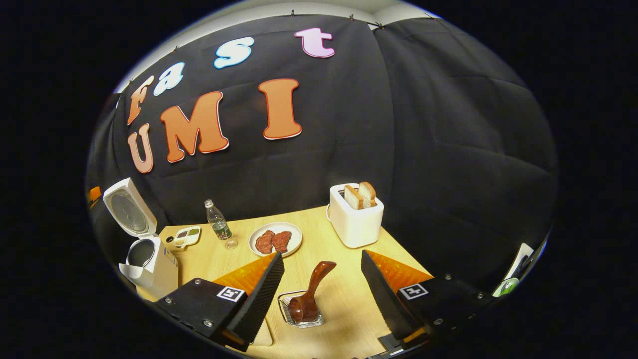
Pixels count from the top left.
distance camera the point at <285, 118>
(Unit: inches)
23.9 in
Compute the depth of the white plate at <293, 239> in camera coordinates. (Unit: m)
0.534 m
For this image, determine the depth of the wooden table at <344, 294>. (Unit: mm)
302 mm
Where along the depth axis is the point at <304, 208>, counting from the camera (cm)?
78.9 cm
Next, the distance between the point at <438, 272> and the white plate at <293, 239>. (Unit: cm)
77.9 cm
